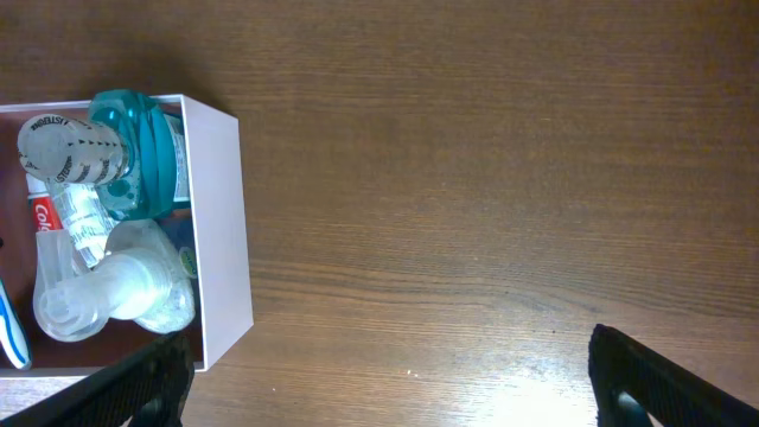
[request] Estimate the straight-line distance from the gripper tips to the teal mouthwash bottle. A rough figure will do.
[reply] Roughly 18 cm.
